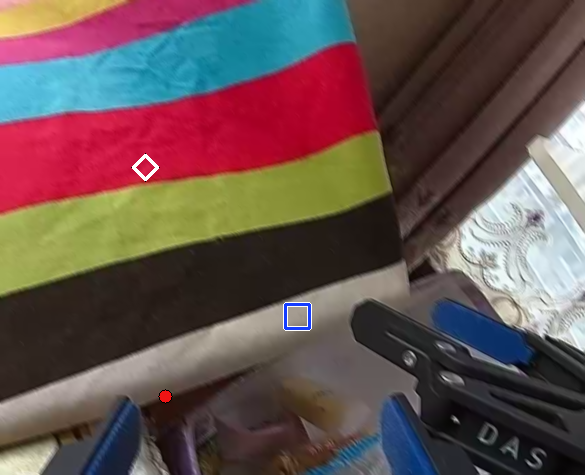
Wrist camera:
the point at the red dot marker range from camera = 16.7 cm.
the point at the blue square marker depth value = 21.8 cm.
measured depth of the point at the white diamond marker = 22.8 cm.
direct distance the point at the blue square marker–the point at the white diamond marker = 11.7 cm.
